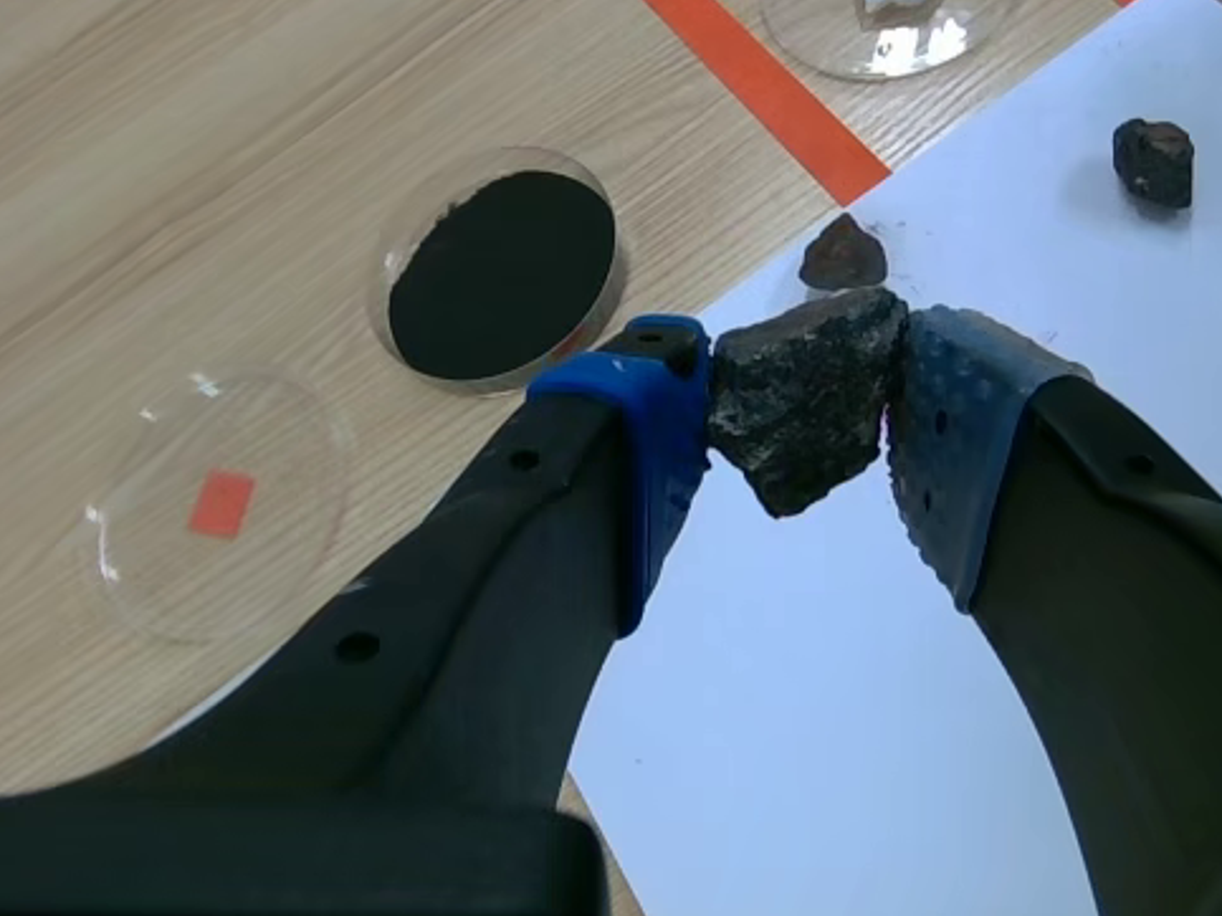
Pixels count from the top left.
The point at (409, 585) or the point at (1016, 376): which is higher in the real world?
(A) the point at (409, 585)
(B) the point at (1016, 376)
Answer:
A
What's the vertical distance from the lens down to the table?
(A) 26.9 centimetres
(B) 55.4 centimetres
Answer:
A
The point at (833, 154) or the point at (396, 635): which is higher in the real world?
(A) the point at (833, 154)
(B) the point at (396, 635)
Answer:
B
